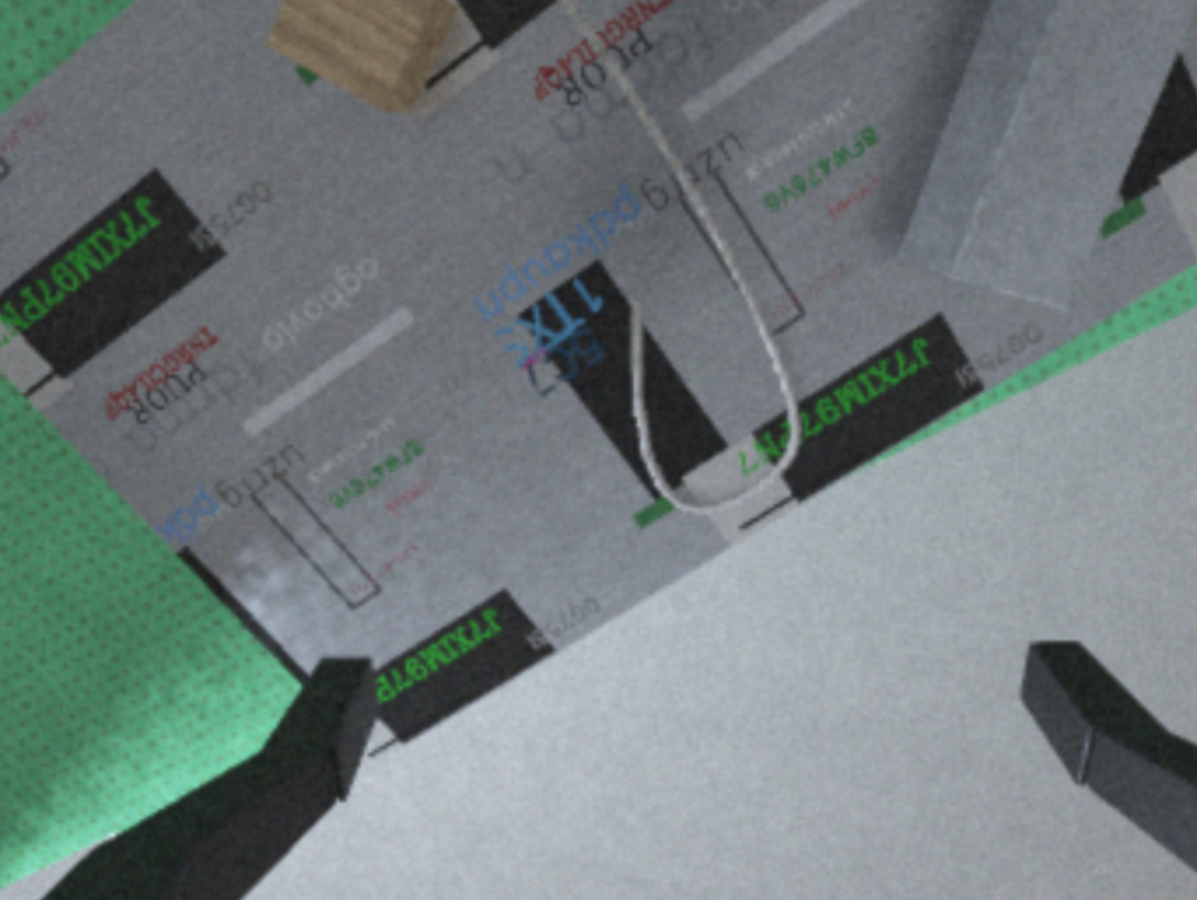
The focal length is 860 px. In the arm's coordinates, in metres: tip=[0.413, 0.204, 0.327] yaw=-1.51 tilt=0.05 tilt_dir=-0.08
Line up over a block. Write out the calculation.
Block: at (1058, 92)
Spot straight below the gripper: (640, 312)
Offset right in the picture ≈ 0.141 m
Offset up in the picture ≈ 0.084 m
Picture right, in the arm's axes = (cos(yaw), sin(yaw)) = (cos(-1.51), sin(-1.51)) = (0.061, -0.998)
Picture up, in the arm's axes = (-sin(yaw), cos(yaw)) = (0.998, 0.061)
Move = offset right × picture right + offset up × picture up = 0.141 × (0.061, -0.998) + 0.084 × (0.998, 0.061) = (0.092, -0.136) m
Goal = tip + move = (0.413, 0.204) + (0.092, -0.136) = (0.505, 0.068) m
Distance to move = √(0.092² + (-0.136)²) = 0.164 m
Lined up already (within 0.02 m)? 0.164 ≥ 0.02, so no
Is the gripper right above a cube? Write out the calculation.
Cube: at (362, 22)
Spot straight below the gripper: (640, 312)
Offset right in the picture ≈ -0.095 m
Offset up in the picture ≈ 0.112 m
Picture right, in the arm's axes = (cos(yaw), sin(yaw)) = (cos(-1.51), sin(-1.51)) = (0.061, -0.998)
Picture up, in the arm's axes = (-sin(yaw), cos(yaw)) = (0.998, 0.061)
Move = offset right × picture right + offset up × picture up = -0.095 × (0.061, -0.998) + 0.112 × (0.998, 0.061) = (0.106, 0.102) m
Goal = tip + move = (0.413, 0.204) + (0.106, 0.102) = (0.519, 0.306) m
Distance to move = √(0.106² + 0.102²) = 0.147 m
Lined up (within 0.02 m)? 0.147 ≥ 0.02, so no
